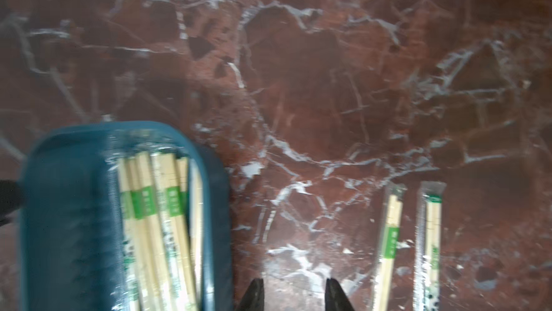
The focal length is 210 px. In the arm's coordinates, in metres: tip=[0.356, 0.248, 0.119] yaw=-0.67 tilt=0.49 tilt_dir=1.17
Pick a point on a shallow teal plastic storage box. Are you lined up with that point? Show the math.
Shallow teal plastic storage box: pixel (69, 261)
Where the gripper would land: (310, 223)
Offset right in the image ≈ -0.227 m
Offset up in the image ≈ -0.034 m
Image right, in the arm's axes = (cos(yaw), sin(yaw)) = (cos(-0.67), sin(-0.67)) = (0.784, -0.621)
Image up, in the arm's axes = (-sin(yaw), cos(yaw)) = (0.621, 0.784)
Move = offset right × image right + offset up × image up = -0.227 × (0.784, -0.621) + (-0.034) × (0.621, 0.784) = (-0.199, 0.114) m
Goal = tip + move = (0.356, 0.248) + (-0.199, 0.114) = (0.157, 0.362) m
Length of the move = √((-0.199)² + 0.114²) = 0.229 m
Lined up (within 0.02 m)? 0.229 ≥ 0.02, so no
